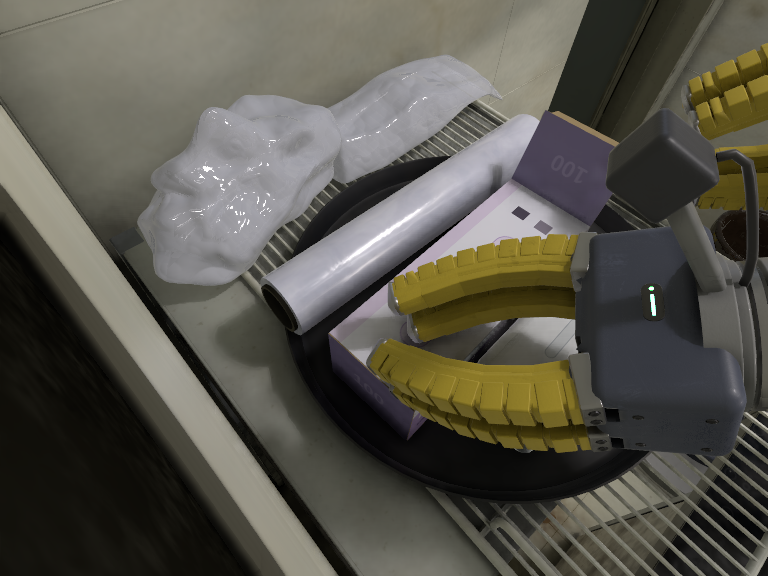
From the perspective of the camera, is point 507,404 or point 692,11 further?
point 692,11

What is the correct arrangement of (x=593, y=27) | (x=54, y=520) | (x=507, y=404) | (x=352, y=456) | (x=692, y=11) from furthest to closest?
(x=692, y=11) → (x=593, y=27) → (x=352, y=456) → (x=54, y=520) → (x=507, y=404)

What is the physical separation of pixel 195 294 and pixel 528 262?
0.283 metres

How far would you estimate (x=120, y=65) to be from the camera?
365 millimetres

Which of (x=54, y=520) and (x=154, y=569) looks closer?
(x=54, y=520)

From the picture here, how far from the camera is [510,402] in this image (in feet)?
0.653

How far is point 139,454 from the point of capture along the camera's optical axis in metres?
0.564

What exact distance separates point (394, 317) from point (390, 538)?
141 millimetres

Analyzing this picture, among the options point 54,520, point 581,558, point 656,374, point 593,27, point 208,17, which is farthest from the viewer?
point 593,27

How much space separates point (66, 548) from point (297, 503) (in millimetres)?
1055

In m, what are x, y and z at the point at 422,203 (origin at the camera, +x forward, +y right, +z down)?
(0.364, 0.030, -0.065)

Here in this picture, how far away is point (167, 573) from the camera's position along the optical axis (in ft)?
1.233

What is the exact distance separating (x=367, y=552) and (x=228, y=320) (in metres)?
0.204

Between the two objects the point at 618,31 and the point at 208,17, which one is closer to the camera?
the point at 208,17

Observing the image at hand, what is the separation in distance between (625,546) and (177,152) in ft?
1.570

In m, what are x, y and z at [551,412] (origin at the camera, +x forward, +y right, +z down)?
(0.190, 0.068, 0.050)

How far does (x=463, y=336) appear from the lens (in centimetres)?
30.6

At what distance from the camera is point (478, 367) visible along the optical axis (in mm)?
217

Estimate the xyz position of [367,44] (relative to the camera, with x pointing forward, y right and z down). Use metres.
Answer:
(0.520, -0.018, -0.269)

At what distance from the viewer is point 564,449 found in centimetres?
21.9

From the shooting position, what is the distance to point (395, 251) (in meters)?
0.353

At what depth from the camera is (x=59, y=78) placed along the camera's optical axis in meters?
0.343

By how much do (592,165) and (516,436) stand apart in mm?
222
